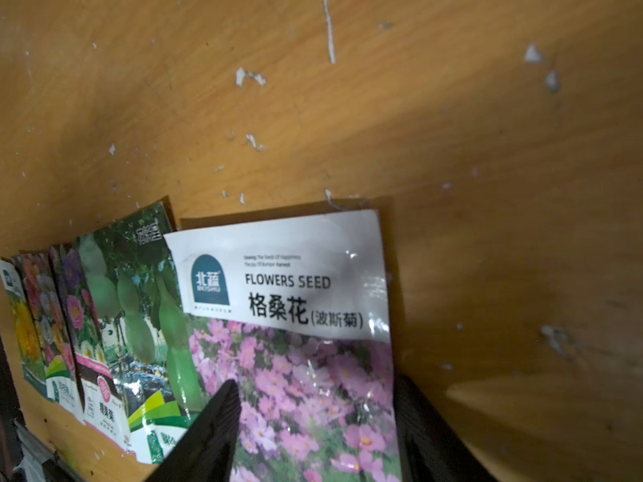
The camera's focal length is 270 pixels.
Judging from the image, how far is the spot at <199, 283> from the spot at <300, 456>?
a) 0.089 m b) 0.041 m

a

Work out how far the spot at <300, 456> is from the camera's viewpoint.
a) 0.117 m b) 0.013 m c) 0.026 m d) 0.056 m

a

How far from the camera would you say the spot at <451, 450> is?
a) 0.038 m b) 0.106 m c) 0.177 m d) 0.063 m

d

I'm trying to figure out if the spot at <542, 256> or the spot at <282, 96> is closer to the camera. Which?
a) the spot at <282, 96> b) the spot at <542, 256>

b

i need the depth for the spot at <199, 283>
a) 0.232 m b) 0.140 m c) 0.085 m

b

